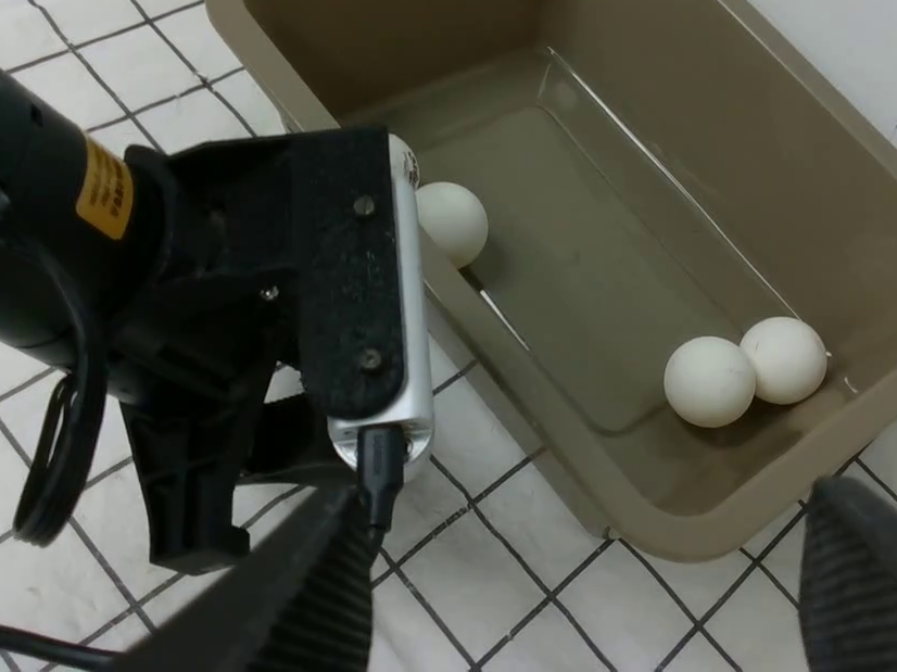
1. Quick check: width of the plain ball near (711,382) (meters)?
0.038 m.
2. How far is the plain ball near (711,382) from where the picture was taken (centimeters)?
41.8 cm.
